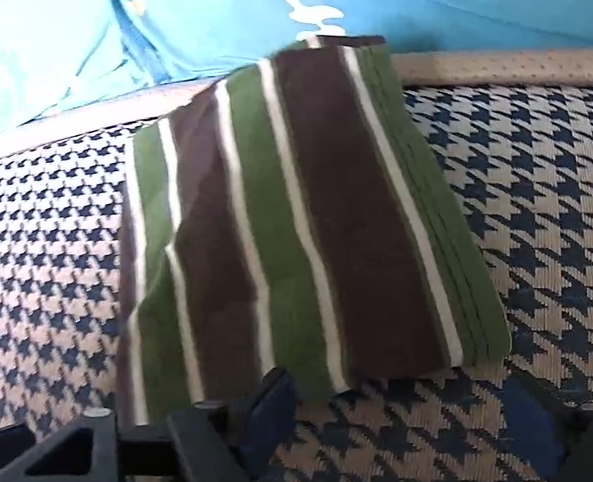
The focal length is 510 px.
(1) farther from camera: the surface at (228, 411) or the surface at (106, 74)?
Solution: the surface at (106, 74)
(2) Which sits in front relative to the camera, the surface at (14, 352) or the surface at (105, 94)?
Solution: the surface at (14, 352)
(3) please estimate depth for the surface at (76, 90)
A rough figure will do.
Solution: ~18 in
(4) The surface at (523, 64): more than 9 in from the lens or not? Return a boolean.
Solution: true
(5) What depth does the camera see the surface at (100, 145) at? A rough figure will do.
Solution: ~17 in
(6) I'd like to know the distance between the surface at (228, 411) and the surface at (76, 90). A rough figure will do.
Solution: ~18 in
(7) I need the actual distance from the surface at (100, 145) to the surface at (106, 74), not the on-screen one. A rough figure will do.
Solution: ~3 in
